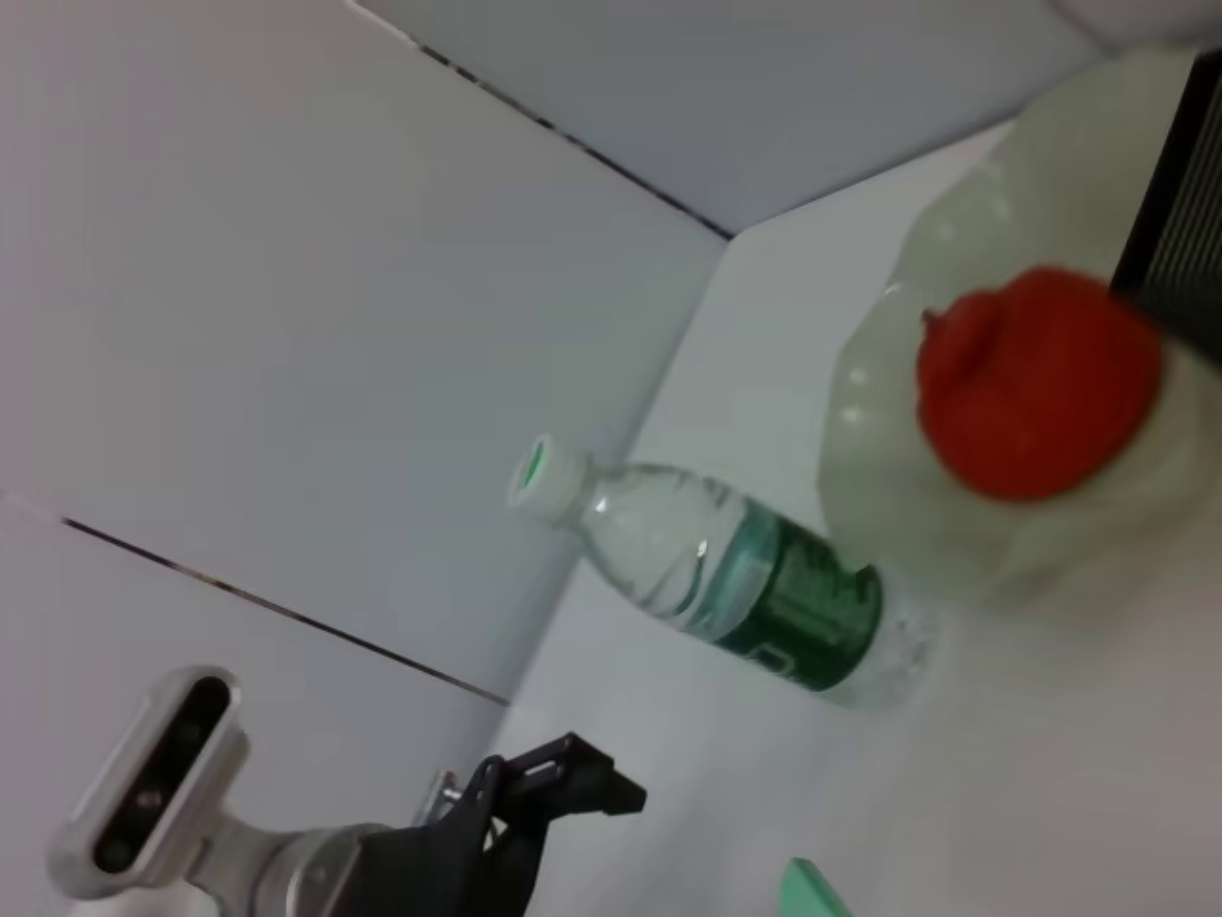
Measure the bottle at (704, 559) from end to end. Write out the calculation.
Physical size ≈ 17.7 cm
Opposite edges: (524, 461), (915, 674)
Size in pixels = sqrt((915 - 524)^2 + (674 - 461)^2) = 445 px
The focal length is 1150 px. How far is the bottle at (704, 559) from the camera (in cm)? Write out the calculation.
Distance from the camera = focal length * physical size / size in pixels = 1150 * 17.7 / 445 = 45.7 cm
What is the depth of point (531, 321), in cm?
86.9
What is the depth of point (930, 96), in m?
0.623
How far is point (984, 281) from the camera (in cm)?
50.0
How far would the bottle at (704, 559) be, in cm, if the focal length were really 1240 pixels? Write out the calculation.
Distance from the camera = focal length * physical size / size in pixels = 1240 * 17.7 / 445 = 49.3 cm
